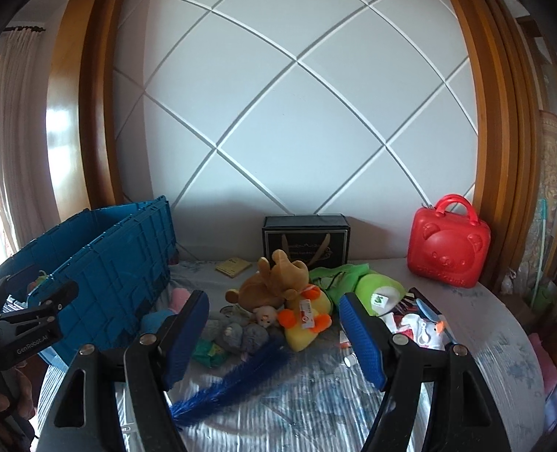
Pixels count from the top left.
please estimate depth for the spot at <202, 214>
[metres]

0.844 m.

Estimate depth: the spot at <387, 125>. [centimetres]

68.0 cm.

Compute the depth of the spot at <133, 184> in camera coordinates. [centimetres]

80.9 cm.

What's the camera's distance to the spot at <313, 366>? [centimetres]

42.1 cm.

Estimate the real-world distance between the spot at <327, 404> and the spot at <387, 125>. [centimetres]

83.9 cm.

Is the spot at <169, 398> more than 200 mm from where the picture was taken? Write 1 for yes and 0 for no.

1

